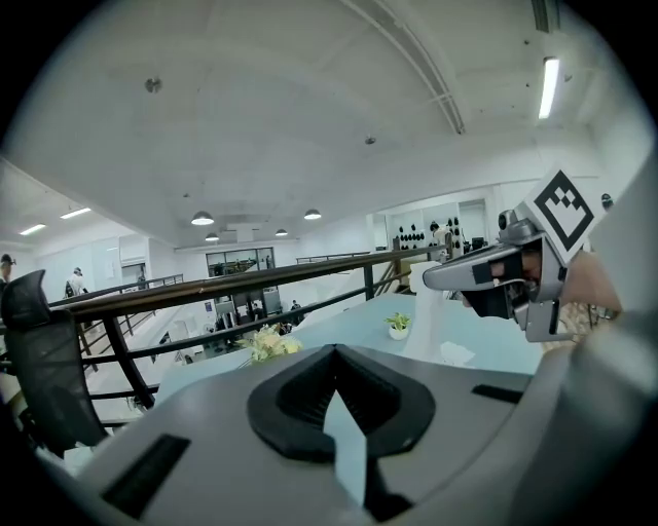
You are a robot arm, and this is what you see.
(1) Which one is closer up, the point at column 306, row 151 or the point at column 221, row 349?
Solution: The point at column 306, row 151.
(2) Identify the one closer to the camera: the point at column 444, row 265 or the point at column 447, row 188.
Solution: The point at column 444, row 265.
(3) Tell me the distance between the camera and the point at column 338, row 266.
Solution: Roughly 2.8 ft.
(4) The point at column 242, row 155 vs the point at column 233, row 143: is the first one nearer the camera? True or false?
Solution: False.
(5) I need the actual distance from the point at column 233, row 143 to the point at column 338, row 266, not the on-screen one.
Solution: Roughly 11.1 ft.
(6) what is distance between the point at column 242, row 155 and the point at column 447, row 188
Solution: Roughly 14.5 ft.
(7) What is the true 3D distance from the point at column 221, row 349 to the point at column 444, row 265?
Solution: Roughly 22.5 ft.
